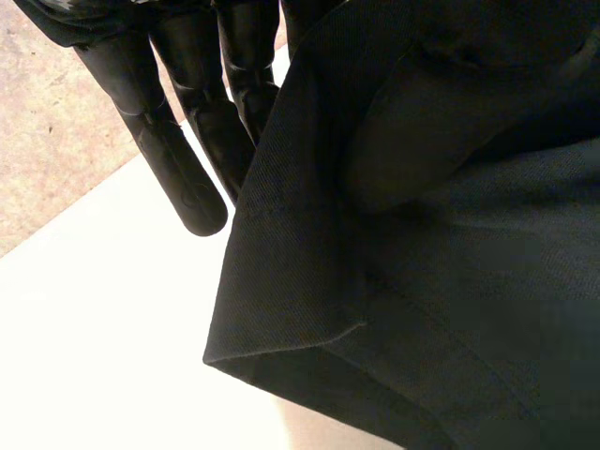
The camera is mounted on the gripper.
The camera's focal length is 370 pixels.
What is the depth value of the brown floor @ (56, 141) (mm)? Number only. 526
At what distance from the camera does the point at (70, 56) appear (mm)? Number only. 501
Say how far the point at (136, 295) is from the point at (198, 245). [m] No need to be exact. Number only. 0.07
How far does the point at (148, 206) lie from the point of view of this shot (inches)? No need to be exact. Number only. 17
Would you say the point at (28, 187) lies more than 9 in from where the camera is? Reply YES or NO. YES
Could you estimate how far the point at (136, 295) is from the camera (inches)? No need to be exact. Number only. 13
